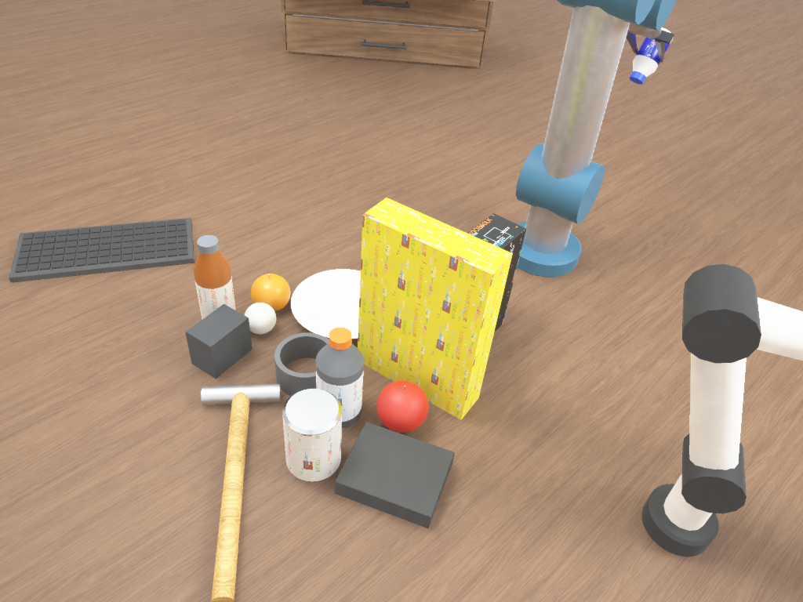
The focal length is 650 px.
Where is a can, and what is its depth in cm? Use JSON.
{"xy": [312, 434], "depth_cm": 79.3}
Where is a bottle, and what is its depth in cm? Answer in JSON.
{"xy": [342, 373], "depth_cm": 86.0}
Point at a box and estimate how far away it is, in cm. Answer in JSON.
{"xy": [219, 340], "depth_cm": 94.9}
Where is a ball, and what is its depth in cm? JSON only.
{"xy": [260, 317], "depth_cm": 102.8}
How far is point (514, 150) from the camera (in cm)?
159.5
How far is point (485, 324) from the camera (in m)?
0.846
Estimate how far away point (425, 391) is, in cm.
97.2
